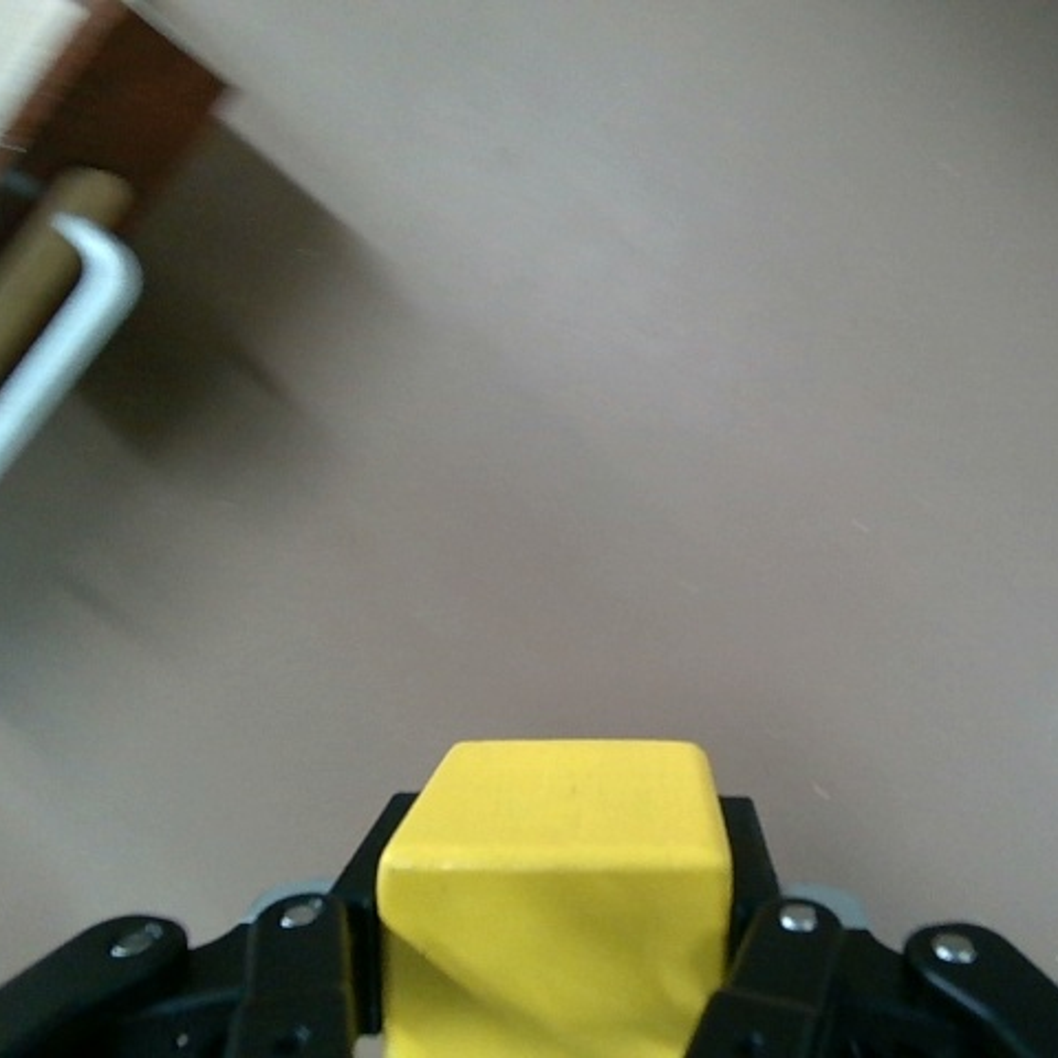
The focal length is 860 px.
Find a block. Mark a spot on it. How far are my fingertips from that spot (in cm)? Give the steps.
Where the fingertips would meet: at (577, 843), depth ≈ 16.4 cm
Block: at (549, 871), depth ≈ 11.3 cm
Ahead = object depth - fingertip depth = 11.3 - 16.4 = -5.1 cm
Right of the fingertips ≈ 0.0 cm
Down from the fingertips ≈ -1.5 cm
Distance = sqrt(ahead^2 + right^2 + down^2) = sqrt((-5.1)^2 + 0.0^2 + (-1.5)^2) = 5.3 cm
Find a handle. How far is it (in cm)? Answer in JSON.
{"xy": [36, 408], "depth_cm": 35.2}
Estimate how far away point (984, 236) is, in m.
0.437
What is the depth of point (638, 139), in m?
0.455
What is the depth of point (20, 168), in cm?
31.1
